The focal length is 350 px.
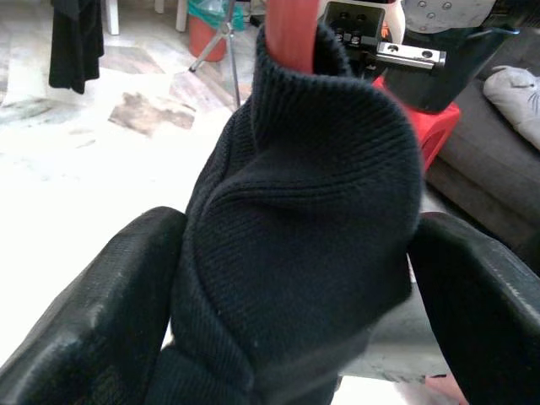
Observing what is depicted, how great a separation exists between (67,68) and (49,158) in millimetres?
279

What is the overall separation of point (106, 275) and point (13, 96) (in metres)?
1.385

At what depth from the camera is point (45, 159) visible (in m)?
0.996

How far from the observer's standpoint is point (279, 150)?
74mm

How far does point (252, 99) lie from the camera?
0.239ft

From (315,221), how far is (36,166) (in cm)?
114.0

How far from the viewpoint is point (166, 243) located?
0.080 m

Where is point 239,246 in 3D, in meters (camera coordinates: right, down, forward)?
(-0.007, 0.009, 0.075)

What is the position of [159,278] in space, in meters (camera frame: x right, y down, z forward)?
(-0.025, 0.016, 0.075)

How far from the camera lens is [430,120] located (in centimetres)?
104.8

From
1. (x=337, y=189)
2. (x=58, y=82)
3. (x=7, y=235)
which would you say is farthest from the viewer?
(x=58, y=82)

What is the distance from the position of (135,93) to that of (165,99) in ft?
0.374

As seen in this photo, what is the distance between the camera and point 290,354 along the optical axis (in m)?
0.078

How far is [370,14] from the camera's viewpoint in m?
0.210

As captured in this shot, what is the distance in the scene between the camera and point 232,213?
0.075 metres

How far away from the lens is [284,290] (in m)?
0.077

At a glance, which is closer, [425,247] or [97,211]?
[425,247]

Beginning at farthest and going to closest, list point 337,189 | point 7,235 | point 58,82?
point 58,82 > point 7,235 > point 337,189

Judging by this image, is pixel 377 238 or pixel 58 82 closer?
pixel 377 238

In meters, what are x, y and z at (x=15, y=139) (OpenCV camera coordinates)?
(-0.768, -0.197, 1.009)

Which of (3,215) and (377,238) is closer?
(377,238)

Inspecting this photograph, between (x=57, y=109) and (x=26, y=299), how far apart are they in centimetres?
67.2

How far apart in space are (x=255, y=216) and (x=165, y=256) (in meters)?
0.023
